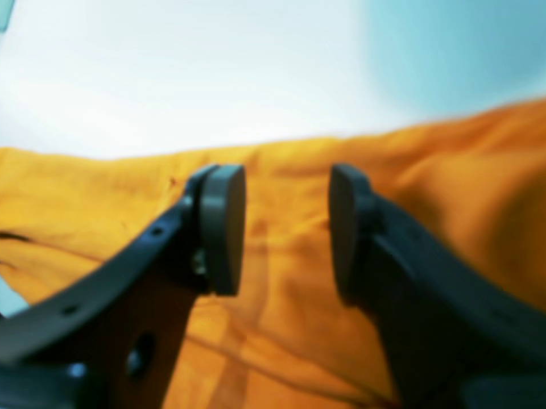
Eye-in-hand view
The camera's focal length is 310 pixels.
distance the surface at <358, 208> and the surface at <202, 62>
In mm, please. 186 mm
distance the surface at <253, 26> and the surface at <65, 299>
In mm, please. 189 mm
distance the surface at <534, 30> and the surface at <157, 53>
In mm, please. 248 mm
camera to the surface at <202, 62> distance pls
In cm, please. 22 cm
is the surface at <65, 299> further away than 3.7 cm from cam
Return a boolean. true
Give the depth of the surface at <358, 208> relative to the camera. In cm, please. 8 cm
